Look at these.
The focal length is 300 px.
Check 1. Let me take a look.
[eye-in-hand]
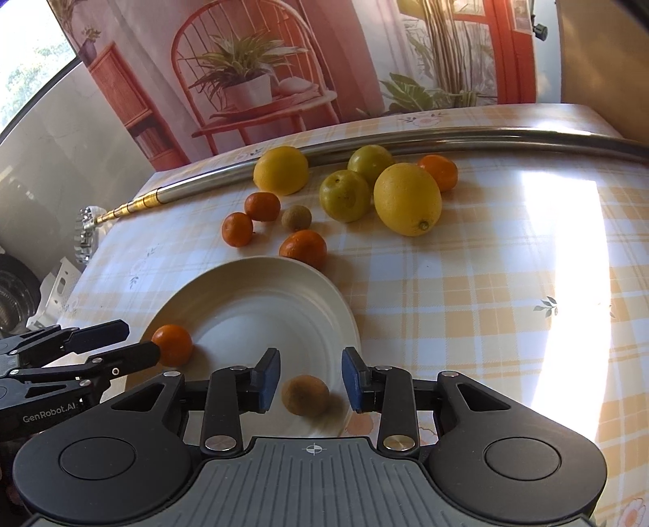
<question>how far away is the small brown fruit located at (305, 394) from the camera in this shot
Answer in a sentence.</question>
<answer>I'd estimate 16.8 cm.</answer>
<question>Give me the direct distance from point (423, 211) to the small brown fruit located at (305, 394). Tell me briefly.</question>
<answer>Around 14.9 cm, point to point.</answer>
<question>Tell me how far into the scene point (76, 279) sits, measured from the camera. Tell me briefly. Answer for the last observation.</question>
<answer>102.5 cm or so.</answer>
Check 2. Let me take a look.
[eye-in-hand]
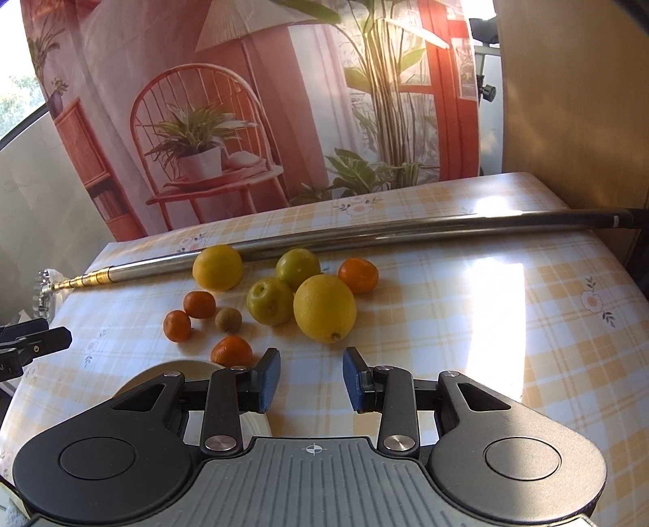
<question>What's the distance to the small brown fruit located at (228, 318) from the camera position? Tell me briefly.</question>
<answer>About 30.4 cm.</answer>
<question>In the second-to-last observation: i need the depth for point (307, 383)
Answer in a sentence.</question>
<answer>It's about 17.0 cm away.</answer>
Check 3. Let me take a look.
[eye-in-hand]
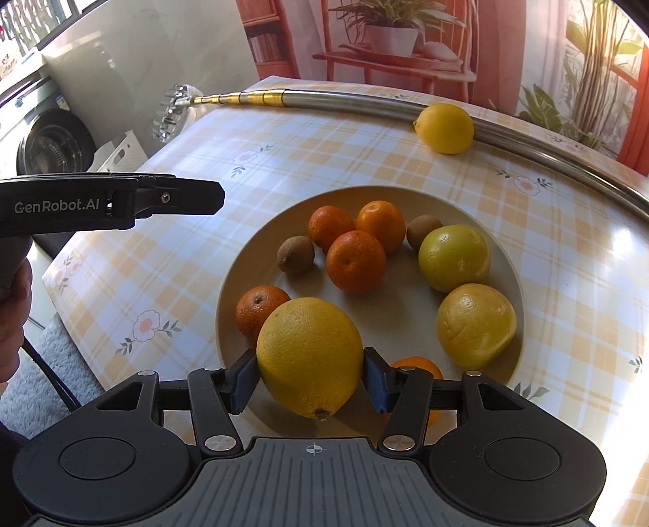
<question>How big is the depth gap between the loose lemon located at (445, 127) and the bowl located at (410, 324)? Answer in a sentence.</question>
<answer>The loose lemon located at (445, 127) is 6.6 cm farther back.</answer>
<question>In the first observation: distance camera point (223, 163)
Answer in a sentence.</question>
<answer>Its depth is about 48.1 cm.</answer>
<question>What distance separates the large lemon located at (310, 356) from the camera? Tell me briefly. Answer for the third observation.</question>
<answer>11.5 cm, roughly.</answer>
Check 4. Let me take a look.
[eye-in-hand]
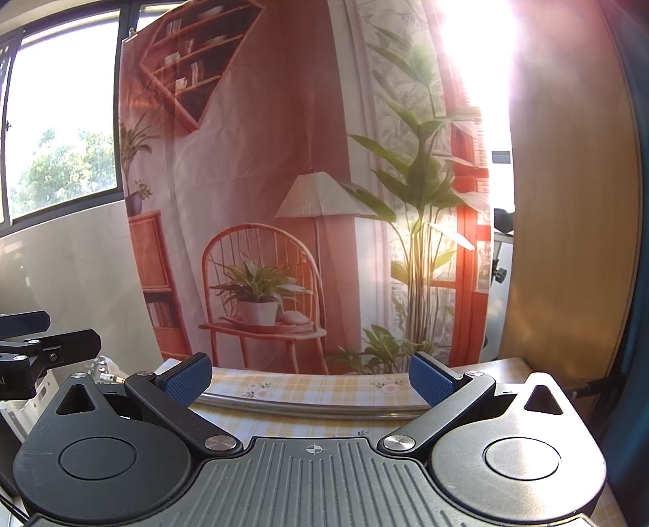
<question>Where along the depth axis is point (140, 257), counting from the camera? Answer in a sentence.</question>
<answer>I'd estimate 104.6 cm.</answer>
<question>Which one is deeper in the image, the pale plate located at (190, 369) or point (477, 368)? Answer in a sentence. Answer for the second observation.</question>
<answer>The pale plate located at (190, 369) is deeper.</answer>
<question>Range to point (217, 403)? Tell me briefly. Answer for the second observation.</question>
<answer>Somewhere near 7.4 cm.</answer>
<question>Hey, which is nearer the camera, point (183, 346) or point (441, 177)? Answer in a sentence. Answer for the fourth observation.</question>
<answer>It looks like point (441, 177) is nearer.</answer>
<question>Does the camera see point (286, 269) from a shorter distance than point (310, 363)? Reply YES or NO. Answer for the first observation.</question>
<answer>NO.</answer>
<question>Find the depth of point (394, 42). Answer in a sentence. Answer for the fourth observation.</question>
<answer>The depth is 60.7 cm.</answer>
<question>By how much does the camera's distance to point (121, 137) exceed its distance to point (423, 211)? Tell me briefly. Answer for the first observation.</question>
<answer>by 80.8 cm</answer>
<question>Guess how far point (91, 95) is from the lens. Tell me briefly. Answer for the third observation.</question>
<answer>About 91.3 cm.</answer>
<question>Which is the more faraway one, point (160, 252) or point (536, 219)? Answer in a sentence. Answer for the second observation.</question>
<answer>Point (160, 252) is further away.</answer>
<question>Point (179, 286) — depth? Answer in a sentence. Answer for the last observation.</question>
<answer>I'd estimate 103.4 cm.</answer>
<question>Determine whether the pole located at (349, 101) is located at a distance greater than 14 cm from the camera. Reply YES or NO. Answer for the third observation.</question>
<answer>YES.</answer>
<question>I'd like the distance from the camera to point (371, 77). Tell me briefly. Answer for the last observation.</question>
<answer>Somewhere near 66.3 cm.</answer>
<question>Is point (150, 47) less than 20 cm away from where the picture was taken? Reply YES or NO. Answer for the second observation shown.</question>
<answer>NO.</answer>
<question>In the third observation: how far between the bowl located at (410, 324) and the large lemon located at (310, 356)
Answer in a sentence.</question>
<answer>My estimate is 9.8 cm.</answer>
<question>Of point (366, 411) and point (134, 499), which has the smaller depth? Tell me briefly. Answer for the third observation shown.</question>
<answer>Point (134, 499), by the look of it.</answer>
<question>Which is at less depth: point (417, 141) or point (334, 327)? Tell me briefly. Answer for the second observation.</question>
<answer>Closer: point (334, 327)</answer>
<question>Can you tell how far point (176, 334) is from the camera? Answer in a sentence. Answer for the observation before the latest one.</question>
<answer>The camera is 22.8 cm from point (176, 334).</answer>
